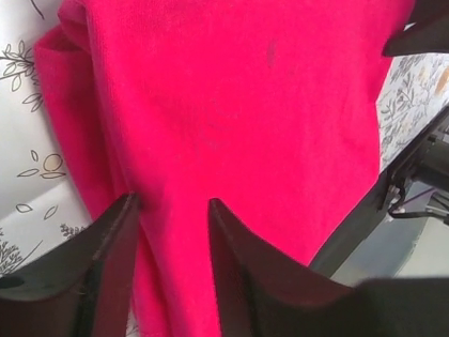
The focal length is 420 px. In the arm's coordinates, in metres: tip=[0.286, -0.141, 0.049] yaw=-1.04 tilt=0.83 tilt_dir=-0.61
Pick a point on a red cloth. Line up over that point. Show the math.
Red cloth: pixel (214, 66)
Where the gripper would land: (152, 193)
Gap right in the picture ≈ 0.038 m
Gap up in the picture ≈ 0.038 m
Picture right, in the arm's axes = (cos(yaw), sin(yaw)) = (cos(-1.04), sin(-1.04)) = (0.506, -0.862)
Picture up, in the arm's axes = (-sin(yaw), cos(yaw)) = (0.862, 0.506)
Move = gap right × picture right + gap up × picture up = 0.038 × (0.506, -0.862) + 0.038 × (0.862, 0.506) = (0.052, -0.014) m
Goal = tip + move = (0.286, -0.141) + (0.052, -0.014) = (0.338, -0.155) m
Distance to move = √(0.052² + (-0.014)²) = 0.054 m
Already lined up (within 0.02 m)? 0.054 ≥ 0.02, so no
